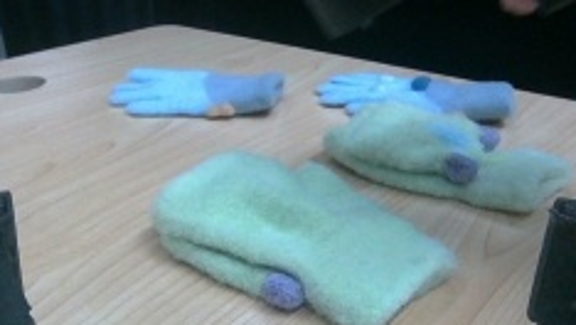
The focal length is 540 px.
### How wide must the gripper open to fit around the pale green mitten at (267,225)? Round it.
It measures about 0.11 m.

